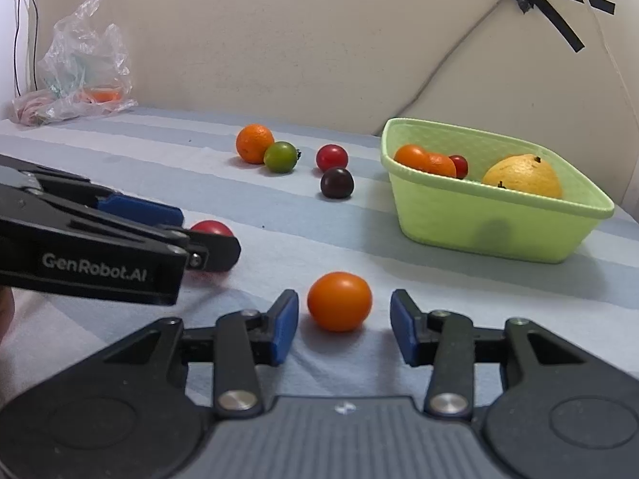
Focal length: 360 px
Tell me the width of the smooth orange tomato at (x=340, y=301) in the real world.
29 mm.
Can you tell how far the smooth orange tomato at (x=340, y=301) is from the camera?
149 mm.
